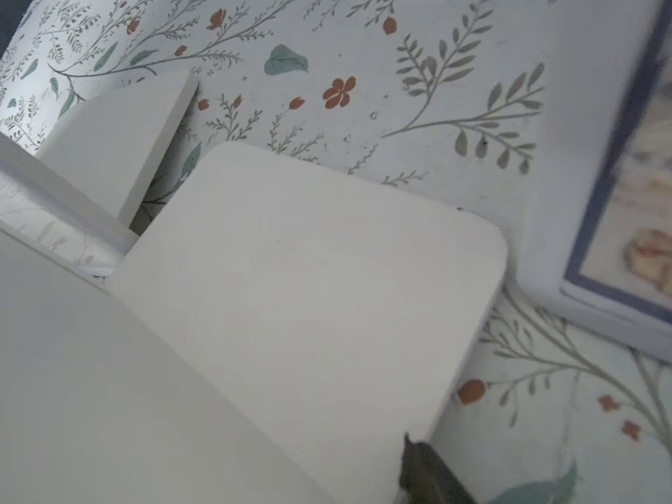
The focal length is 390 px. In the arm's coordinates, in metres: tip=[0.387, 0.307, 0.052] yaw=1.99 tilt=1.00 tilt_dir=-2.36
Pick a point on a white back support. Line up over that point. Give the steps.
White back support: pixel (303, 292)
Where the gripper would land: (362, 458)
Error right in the picture: about -0.022 m
Error up in the picture: about 0.057 m
Picture right, in the arm's axes = (cos(yaw), sin(yaw)) = (cos(1.99), sin(1.99)) = (-0.407, 0.913)
Picture up, in the arm's axes = (-sin(yaw), cos(yaw)) = (-0.913, -0.407)
Move = error right * picture right + error up * picture up = -0.022 * (-0.407, 0.913) + 0.057 * (-0.913, -0.407) = (-0.043, -0.043) m
New position = tip + move = (0.387, 0.307) + (-0.043, -0.043) = (0.344, 0.264) m
Length of the move = sqrt((-0.043)^2 + (-0.043)^2) = 0.061 m
Lined up already (within 0.02 m)? 0.061 >= 0.02, so no
